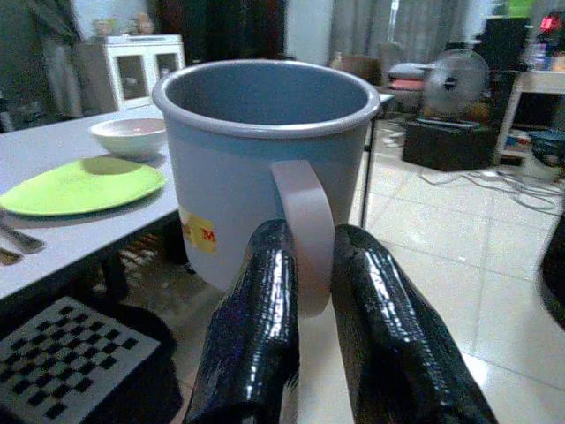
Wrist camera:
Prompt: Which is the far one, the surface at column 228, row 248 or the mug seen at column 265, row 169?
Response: the surface at column 228, row 248

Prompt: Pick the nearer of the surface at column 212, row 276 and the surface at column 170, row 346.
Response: the surface at column 212, row 276

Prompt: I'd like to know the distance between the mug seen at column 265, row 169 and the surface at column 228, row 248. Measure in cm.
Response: 3.8 cm

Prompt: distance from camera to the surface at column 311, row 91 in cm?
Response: 16.4 cm

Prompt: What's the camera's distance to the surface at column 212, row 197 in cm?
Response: 12.3 cm

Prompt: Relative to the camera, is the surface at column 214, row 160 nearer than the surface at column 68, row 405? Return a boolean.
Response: true

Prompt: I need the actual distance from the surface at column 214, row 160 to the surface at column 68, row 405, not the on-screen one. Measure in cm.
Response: 76.1 cm

